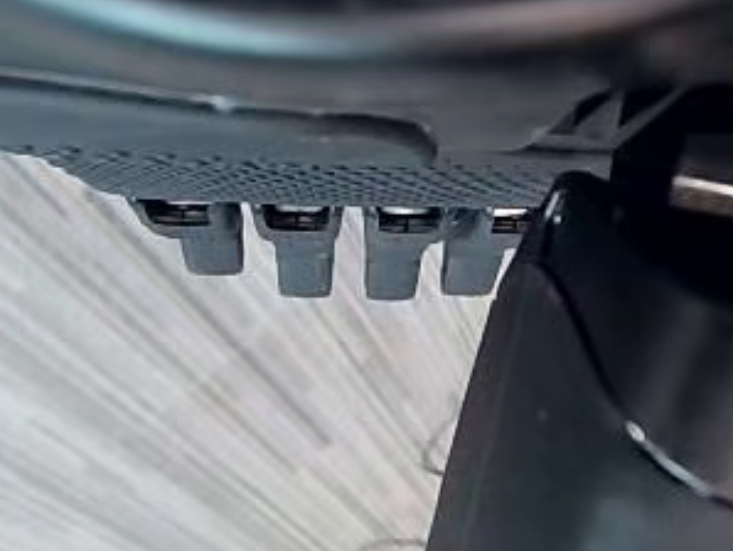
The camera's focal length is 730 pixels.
Who's closer to the camera, the surface at x=114, y=434 or the surface at x=72, y=298?
Answer: surface at x=72, y=298
How far does the surface at x=505, y=480 lie from the point of view of this shot? Answer in centimetres. Leave out the unit.
Answer: 4.8
Please compute the straight-line distance between the surface at x=200, y=365 and the surface at x=114, y=434. Answer in centimetres. Leave out the unit.
Answer: 13.5
Could you estimate how far the surface at x=200, y=365 is from the camera? Answer in centimetres. Leave out the unit.
Answer: 91.6
Determine the distance from the surface at x=72, y=298 to the surface at x=82, y=416. Answer in centimetres. Leave out the unit.
Answer: 16.8
